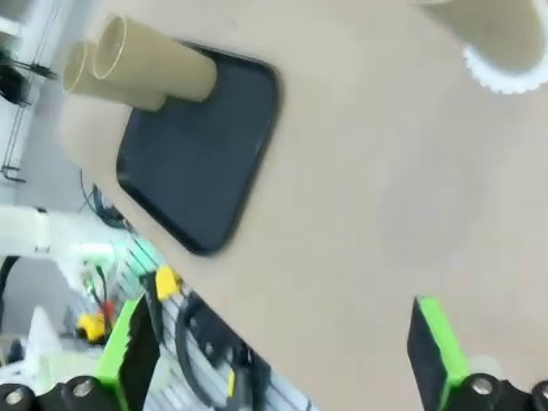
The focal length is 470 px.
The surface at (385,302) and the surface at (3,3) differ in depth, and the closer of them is the surface at (385,302).
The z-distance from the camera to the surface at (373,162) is 46 cm.
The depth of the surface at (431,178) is 41 cm.
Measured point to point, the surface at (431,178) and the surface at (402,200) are 4 cm apart.
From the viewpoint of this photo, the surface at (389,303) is 42 cm away.
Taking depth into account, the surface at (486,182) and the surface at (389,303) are 14 cm apart.
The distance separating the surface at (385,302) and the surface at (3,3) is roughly 428 cm.
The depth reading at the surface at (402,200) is 43 cm.
